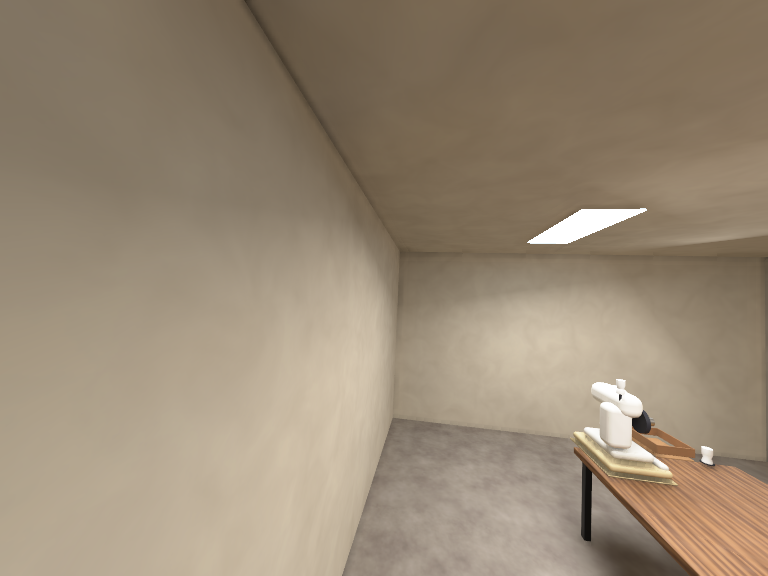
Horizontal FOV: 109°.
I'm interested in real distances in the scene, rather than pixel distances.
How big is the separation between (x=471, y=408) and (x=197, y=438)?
4.77 m

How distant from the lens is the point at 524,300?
4.65 metres

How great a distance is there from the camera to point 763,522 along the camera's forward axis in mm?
1791

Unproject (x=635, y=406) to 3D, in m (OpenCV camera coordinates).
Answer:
(2.016, 0.950, 2.205)

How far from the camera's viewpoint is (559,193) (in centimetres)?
213.5

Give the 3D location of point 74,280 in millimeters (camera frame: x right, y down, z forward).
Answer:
(-515, -12, 458)

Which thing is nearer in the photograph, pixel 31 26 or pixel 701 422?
pixel 31 26

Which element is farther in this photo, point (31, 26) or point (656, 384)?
point (656, 384)

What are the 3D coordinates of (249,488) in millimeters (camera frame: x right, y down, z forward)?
(-460, 686, 941)

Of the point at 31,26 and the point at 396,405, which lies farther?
the point at 396,405

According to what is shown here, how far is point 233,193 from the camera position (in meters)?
0.81

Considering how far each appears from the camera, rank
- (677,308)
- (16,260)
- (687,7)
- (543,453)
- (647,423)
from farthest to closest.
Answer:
(677,308)
(543,453)
(647,423)
(687,7)
(16,260)

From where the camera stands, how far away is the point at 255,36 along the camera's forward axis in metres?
0.88

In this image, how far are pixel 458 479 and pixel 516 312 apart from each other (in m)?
2.69

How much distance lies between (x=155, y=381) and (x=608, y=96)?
1.82 meters

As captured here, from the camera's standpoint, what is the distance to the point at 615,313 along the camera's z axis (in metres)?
4.42

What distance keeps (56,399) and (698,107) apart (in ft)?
7.29

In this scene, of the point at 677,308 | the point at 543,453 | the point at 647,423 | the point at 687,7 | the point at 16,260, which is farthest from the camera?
the point at 677,308

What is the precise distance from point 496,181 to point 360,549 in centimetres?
315.8

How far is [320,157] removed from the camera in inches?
55.77

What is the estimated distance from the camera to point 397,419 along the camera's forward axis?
4.87 metres

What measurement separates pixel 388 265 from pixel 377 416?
193.6cm

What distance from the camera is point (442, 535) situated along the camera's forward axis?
2.50 meters
